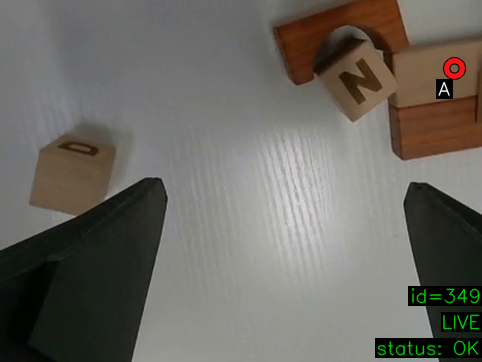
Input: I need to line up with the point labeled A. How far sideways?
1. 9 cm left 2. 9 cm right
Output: 2. 9 cm right
